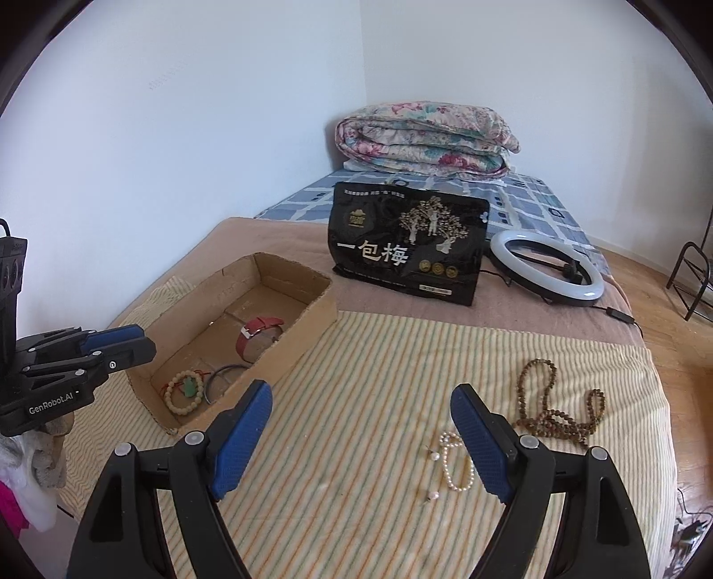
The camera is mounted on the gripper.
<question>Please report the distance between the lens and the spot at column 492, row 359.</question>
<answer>297mm</answer>
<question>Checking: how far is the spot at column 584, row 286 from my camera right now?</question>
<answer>341mm</answer>
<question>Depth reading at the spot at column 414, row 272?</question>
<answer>385mm</answer>
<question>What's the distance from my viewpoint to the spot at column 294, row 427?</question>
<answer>252mm</answer>
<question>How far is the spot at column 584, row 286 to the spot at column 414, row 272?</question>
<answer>299mm</answer>
